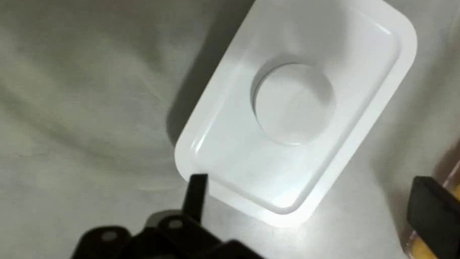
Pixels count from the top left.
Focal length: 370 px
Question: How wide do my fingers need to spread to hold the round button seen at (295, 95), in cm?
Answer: 6.0 centimeters, roughly.

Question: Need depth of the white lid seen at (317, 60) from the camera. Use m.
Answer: 0.268 meters or so.

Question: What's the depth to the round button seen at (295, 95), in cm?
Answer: About 27.4 centimeters.

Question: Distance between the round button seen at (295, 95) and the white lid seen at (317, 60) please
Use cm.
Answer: Estimated: 3.0 centimeters.

